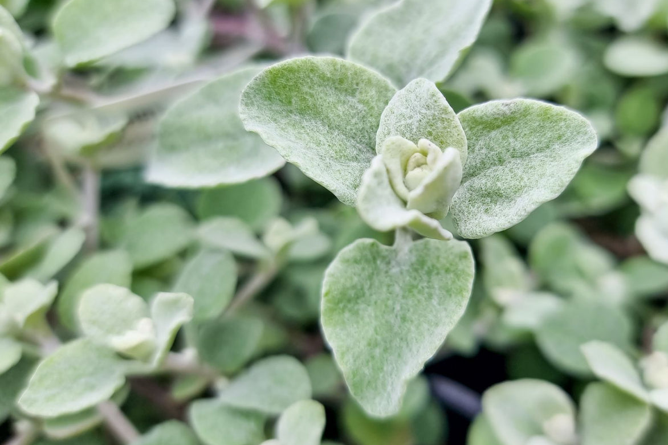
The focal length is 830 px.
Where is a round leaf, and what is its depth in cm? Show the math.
Location: (392, 313)
Edges: (350, 389), (432, 241)
Size in pixels = √((432 - 350)² + (389 - 241)²) = 169 px
Real size ≈ 2.4 cm
Distance = focal length × real size / size in pixels = 830 × 2.4 / 169 = 11.8 cm
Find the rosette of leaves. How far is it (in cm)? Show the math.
Location: (408, 198)
Edges: (396, 411), (414, 80)
Size in pixels = √((414 - 396)² + (411 - 80)²) = 331 px
Real size ≈ 4.7 cm
Distance = focal length × real size / size in pixels = 830 × 4.7 / 331 = 11.8 cm
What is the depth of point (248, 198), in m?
0.170
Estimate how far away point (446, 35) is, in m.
0.135
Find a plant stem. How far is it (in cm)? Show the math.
Location: (92, 206)
Edges: (90, 163), (92, 252)
Size in pixels = √((92 - 90)² + (252 - 163)²) = 89 px
Real size ≈ 1.8 cm
Distance = focal length × real size / size in pixels = 830 × 1.8 / 89 = 16.8 cm
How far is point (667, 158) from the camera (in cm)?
16.5
